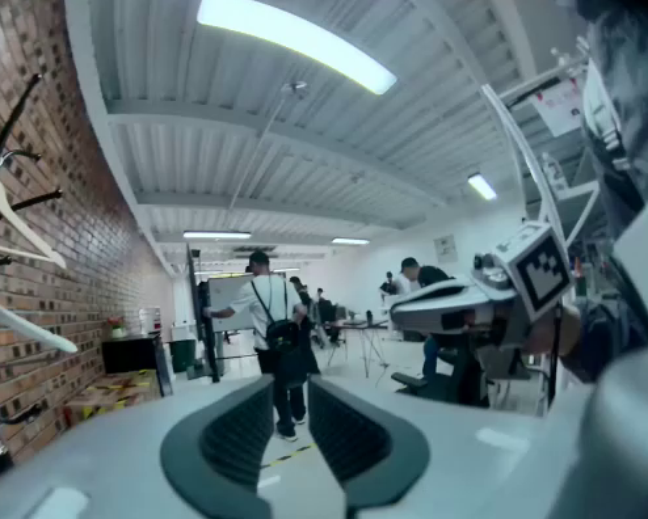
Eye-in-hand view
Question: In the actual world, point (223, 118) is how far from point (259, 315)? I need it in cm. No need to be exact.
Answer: 170 cm

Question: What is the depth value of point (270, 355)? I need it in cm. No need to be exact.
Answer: 143 cm

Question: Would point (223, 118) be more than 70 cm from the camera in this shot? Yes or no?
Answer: yes

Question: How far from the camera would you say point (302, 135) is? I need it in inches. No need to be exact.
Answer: 75 in

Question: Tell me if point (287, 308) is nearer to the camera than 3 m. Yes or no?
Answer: yes

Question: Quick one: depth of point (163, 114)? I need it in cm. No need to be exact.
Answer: 110 cm

